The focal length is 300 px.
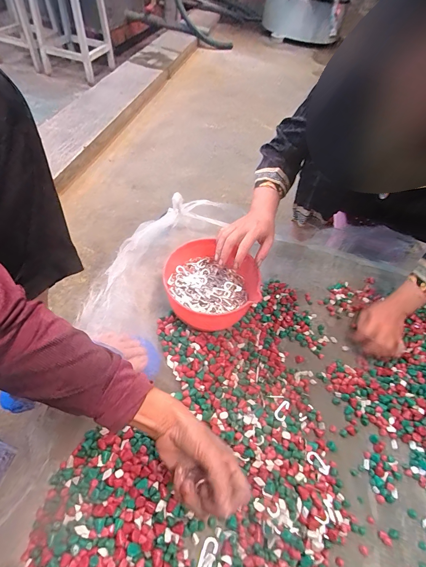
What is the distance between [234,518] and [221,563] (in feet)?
0.165

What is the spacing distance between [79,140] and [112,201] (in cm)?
28.2

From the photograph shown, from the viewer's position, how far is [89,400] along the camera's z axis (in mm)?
311

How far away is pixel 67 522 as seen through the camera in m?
0.390

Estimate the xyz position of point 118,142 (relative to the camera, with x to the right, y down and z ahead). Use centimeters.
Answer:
(-39.2, -58.5, 123.3)

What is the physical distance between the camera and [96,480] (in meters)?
0.423

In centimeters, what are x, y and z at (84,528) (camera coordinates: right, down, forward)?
(-16.7, 31.9, 38.6)

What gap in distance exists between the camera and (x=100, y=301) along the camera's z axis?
53.6 centimetres

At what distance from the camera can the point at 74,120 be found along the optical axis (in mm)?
1145

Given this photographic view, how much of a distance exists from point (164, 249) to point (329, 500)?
575 mm

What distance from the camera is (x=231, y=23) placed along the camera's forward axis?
2.231 meters

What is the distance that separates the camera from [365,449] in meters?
0.508

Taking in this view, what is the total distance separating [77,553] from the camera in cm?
36.8

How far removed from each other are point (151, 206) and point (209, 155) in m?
0.429

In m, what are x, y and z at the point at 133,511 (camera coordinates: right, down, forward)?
(-0.107, 0.309, 0.401)

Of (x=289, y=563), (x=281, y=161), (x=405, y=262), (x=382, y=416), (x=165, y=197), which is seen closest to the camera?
(x=289, y=563)

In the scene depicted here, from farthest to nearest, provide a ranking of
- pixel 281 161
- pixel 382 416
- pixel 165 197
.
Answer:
pixel 165 197 > pixel 281 161 > pixel 382 416

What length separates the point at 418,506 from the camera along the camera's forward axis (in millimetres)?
453

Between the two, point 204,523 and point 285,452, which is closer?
point 204,523

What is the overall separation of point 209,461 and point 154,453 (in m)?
0.166

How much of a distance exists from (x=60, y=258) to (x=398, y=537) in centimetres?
60.8

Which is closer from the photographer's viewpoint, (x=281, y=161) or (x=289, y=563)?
(x=289, y=563)

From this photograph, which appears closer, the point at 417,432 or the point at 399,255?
the point at 417,432
